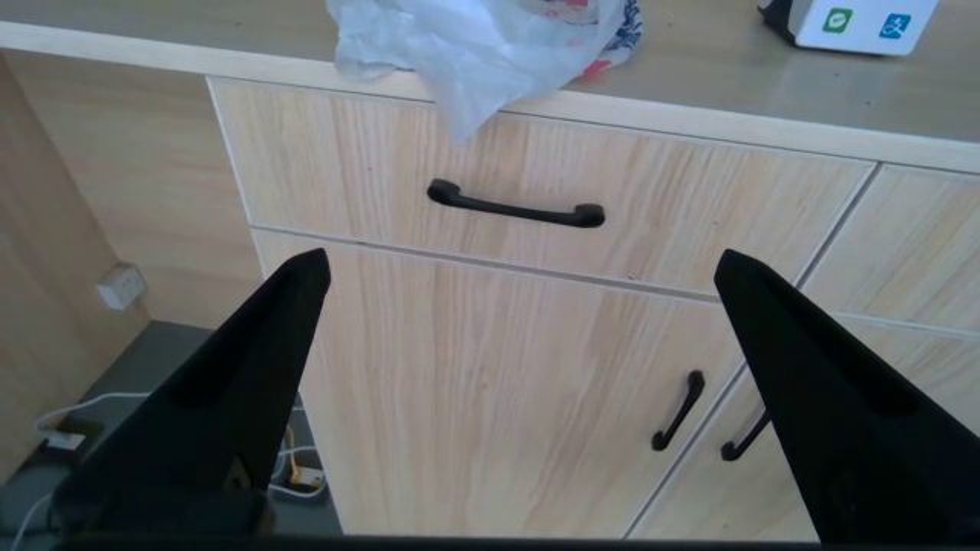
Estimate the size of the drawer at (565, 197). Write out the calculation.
Actual size ≈ 43.3 cm
Edge pixels: (231, 152), (828, 233)
Apparent size = sqrt((828 - 231)^2 + (233 - 152)^2) = 602 px
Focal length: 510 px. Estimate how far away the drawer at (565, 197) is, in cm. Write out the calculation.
Distance from the camera = focal length * actual size / apparent size = 510 * 43.3 / 602 = 36.7 cm
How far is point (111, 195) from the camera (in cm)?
103.9
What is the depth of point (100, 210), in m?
1.07
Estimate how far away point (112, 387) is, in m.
1.21
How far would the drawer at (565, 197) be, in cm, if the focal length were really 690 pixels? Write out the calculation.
Distance from the camera = focal length * actual size / apparent size = 690 * 43.3 / 602 = 49.6 cm
